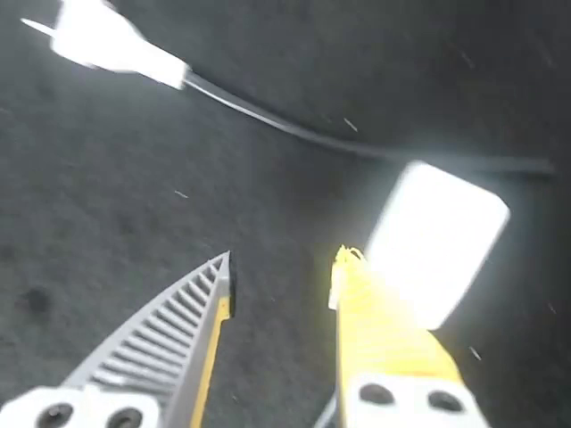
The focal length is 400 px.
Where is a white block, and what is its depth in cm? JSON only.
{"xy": [437, 242], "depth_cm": 14.5}
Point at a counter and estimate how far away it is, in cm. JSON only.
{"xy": [135, 178], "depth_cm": 15.7}
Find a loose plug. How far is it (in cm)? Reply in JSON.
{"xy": [108, 40], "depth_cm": 14.6}
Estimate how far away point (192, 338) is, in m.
0.090
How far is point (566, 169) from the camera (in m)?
0.140
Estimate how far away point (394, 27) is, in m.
0.139
